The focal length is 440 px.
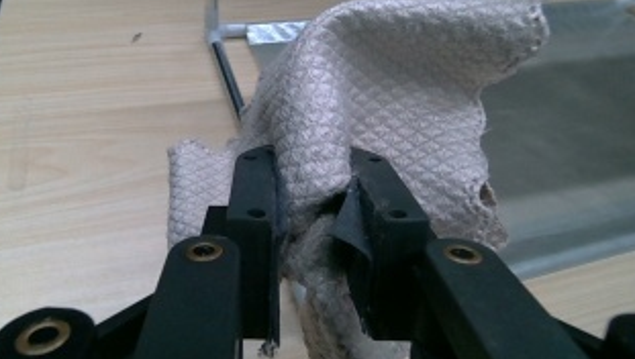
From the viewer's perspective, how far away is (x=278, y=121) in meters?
0.111

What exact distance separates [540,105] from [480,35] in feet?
0.920

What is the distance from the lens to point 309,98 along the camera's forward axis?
106 mm

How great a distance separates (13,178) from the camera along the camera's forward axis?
0.777 feet

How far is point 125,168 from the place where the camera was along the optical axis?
25.6 cm

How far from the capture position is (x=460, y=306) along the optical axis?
6.2cm

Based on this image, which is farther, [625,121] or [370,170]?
[625,121]

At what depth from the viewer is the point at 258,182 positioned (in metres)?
0.090

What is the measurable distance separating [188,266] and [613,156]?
0.359m

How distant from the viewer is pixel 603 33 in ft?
1.599

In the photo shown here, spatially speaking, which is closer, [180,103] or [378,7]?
[378,7]

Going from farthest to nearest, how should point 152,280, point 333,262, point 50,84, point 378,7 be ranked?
point 50,84 → point 152,280 → point 378,7 → point 333,262

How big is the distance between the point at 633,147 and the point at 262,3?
12.95 inches

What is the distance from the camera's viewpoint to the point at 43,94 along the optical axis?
0.285m

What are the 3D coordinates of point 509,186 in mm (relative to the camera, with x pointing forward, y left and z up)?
(299, -122, -4)

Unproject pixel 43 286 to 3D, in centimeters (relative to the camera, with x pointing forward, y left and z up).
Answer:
(20.0, 13.1, -5.2)

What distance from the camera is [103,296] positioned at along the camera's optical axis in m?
0.202

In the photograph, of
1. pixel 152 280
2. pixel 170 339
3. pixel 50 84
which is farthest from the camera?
pixel 50 84

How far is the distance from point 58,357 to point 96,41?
1.131 ft

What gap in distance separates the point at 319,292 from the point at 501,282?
0.037 meters

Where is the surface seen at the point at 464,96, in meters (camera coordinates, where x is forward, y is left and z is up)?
(0.138, -0.044, 0.025)

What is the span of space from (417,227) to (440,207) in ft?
0.154

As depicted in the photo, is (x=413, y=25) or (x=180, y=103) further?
(x=180, y=103)
